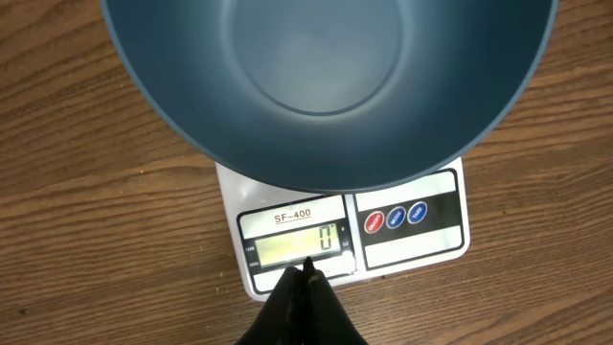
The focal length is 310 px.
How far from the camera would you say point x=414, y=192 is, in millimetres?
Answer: 198
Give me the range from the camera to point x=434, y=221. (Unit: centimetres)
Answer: 20.2
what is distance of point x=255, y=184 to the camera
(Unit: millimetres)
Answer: 190
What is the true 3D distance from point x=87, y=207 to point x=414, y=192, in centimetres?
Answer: 21.5
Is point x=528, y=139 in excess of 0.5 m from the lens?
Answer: no
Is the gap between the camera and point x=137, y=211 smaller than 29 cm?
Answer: yes
